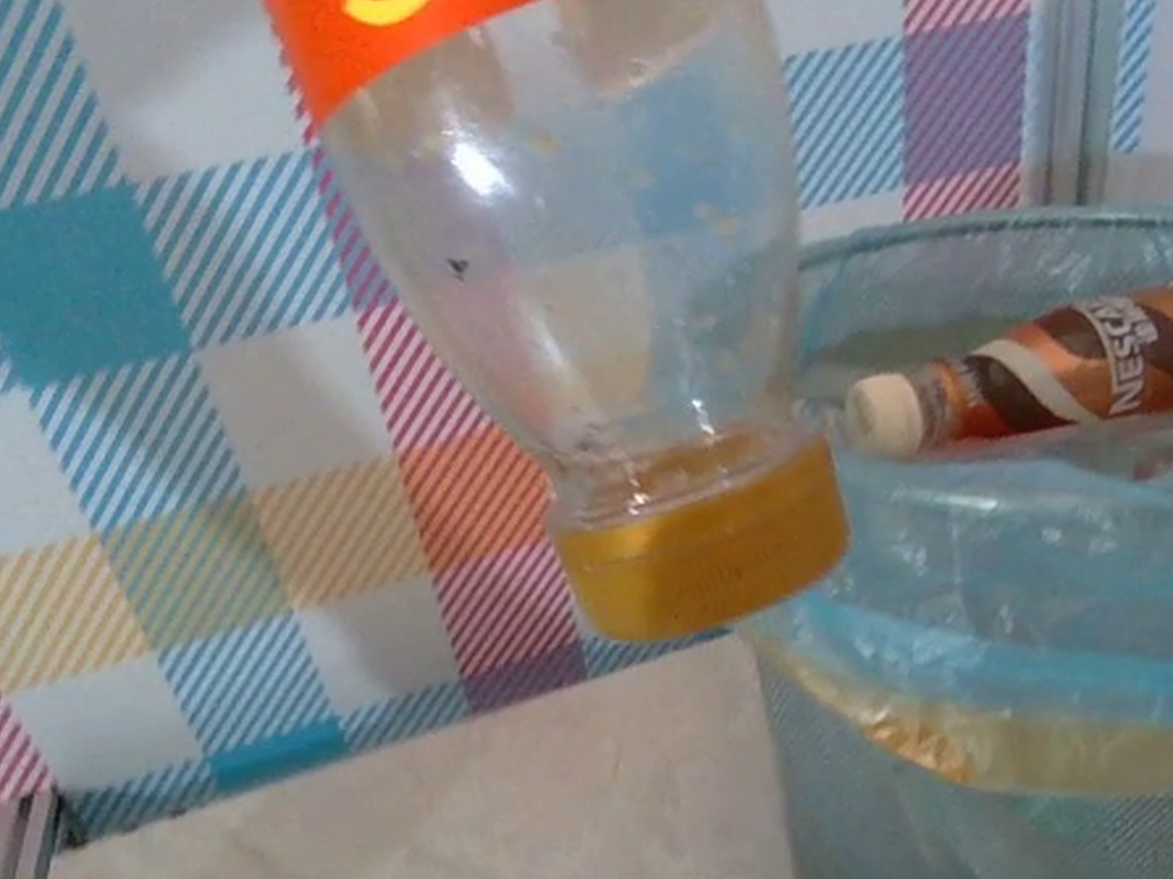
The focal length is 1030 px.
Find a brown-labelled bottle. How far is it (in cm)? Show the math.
Position in the image: (1087, 355)
Edges: (1052, 312), (1067, 427)
Size in pixels = sqrt((1067 - 1052)**2 + (427 - 312)**2) = 116 px
Actual size ~ 4.6 cm
Depth = focal length * actual size / size in pixels = 1030 * 4.6 / 116 = 40.8 cm
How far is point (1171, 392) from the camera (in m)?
0.387
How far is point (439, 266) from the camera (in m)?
0.118
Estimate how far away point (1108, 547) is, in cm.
25.1
